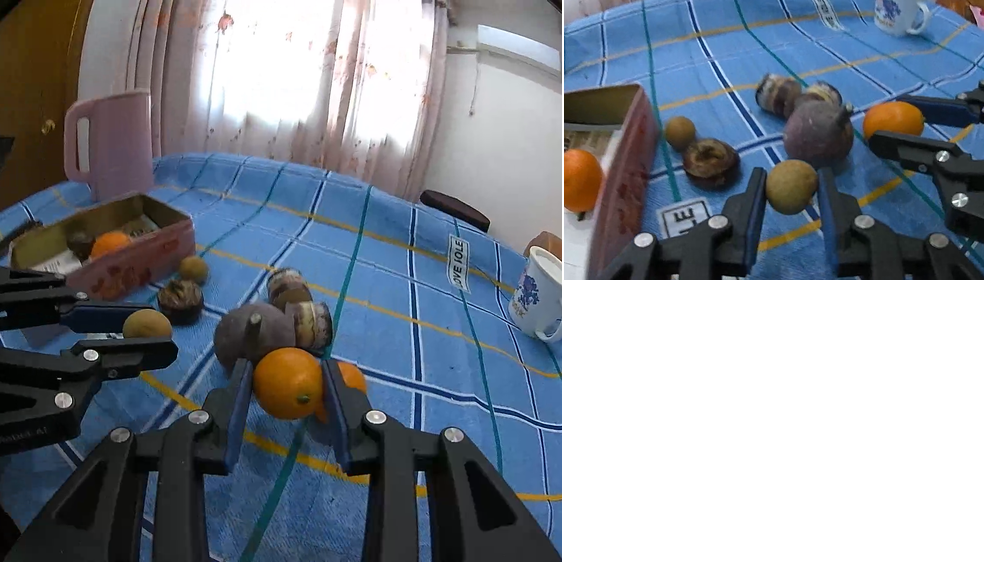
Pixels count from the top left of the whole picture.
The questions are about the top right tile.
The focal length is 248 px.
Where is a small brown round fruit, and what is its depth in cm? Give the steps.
Location: (792, 186)
Edges: (791, 159), (791, 215)
Size in the image = 215 - 159 = 56 px
Real size ≈ 2.5 cm
Distance = focal length · real size / size in the image = 248 · 2.5 / 56 = 11.1 cm
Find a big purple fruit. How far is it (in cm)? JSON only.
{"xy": [818, 134], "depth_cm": 15.4}
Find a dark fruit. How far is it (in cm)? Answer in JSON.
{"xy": [712, 161], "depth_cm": 15.4}
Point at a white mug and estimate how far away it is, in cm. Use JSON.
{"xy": [898, 10], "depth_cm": 39.0}
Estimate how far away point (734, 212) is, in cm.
8.5
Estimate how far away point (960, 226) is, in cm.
7.3
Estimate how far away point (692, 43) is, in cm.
32.8
